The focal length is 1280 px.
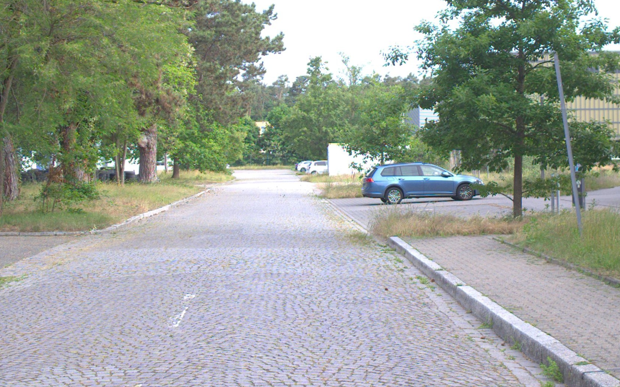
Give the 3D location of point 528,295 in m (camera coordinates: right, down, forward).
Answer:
(2.36, 1.09, 13.87)

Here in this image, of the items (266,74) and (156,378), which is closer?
(156,378)

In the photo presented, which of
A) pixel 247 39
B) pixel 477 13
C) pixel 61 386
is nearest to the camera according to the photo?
pixel 61 386

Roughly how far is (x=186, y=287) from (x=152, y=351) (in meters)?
5.50

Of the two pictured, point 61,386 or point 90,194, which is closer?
point 61,386

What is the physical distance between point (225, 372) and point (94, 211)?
24.1 metres

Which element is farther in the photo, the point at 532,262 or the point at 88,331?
the point at 532,262

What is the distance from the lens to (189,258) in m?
20.1

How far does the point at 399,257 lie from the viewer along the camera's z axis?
21.3m

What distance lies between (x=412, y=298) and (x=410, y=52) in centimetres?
1198

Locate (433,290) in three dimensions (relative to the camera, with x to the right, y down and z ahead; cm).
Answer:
(154, 120, 1596)

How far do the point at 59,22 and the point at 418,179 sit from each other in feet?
71.0

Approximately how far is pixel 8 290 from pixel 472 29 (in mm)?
11693

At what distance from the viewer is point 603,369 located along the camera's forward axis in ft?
29.6

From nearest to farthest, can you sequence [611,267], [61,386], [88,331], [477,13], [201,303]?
[61,386] → [88,331] → [201,303] → [611,267] → [477,13]

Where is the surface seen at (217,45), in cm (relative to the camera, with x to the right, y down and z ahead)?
(-460, -732, 6369)

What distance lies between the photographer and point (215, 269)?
18.1 meters

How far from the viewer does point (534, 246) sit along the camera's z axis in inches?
770

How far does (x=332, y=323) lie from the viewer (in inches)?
483

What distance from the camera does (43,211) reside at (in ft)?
117

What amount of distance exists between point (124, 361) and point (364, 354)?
1912 mm

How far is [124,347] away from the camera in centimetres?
1062

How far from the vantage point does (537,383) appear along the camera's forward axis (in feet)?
30.9
